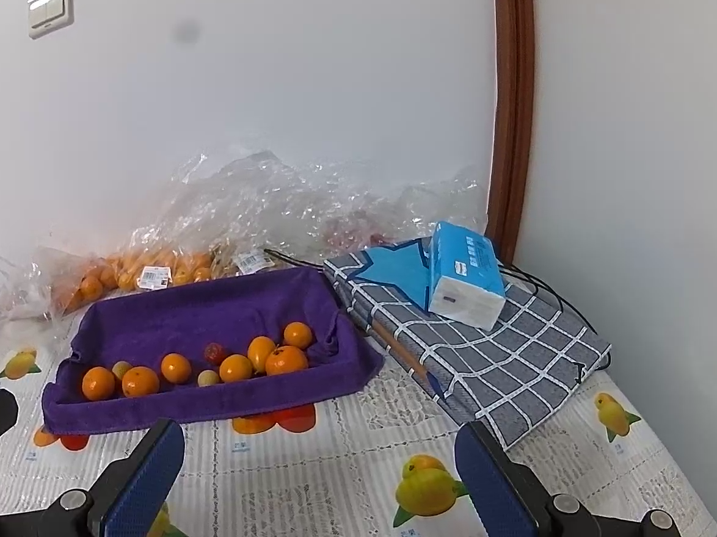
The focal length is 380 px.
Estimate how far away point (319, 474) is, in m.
0.309
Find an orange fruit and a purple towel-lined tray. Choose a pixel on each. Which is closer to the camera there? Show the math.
Orange fruit: pixel (287, 359), depth ≈ 37.0 cm
Purple towel-lined tray: pixel (137, 329), depth ≈ 47.5 cm
Comparison: 37.0 < 47.5
Closer: orange fruit
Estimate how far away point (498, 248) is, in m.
0.712
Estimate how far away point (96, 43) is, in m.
0.404
